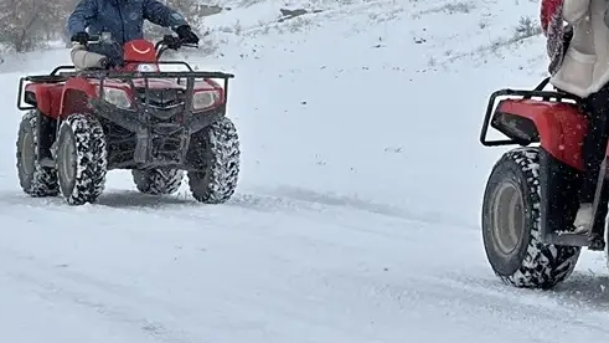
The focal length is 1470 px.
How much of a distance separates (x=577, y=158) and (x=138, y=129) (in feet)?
13.9

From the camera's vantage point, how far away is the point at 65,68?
11.2 m

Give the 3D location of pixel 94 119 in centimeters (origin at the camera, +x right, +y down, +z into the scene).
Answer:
(-146, -36, 1017)

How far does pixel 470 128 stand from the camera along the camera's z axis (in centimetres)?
1551

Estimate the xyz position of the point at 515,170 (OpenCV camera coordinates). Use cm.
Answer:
(97, 0, 676)

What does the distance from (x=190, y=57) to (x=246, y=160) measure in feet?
62.1

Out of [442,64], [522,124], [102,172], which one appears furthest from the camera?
[442,64]

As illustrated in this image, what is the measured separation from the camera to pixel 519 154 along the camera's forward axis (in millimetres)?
6843

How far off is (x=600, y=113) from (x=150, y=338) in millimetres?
2518

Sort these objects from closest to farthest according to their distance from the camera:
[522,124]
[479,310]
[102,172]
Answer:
[479,310]
[522,124]
[102,172]

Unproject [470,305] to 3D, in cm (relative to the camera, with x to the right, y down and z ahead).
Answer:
(69, 55, 606)

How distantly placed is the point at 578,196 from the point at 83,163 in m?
4.26

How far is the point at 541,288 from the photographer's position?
262 inches

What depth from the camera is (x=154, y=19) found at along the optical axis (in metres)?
11.1

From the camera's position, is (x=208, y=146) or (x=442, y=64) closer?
(x=208, y=146)

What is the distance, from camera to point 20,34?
39518mm

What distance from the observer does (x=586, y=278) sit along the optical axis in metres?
7.09

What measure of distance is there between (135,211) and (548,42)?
3659mm

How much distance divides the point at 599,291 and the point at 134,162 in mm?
4459

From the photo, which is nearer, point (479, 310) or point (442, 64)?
point (479, 310)

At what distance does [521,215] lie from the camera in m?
6.73

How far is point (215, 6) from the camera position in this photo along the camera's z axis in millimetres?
51003
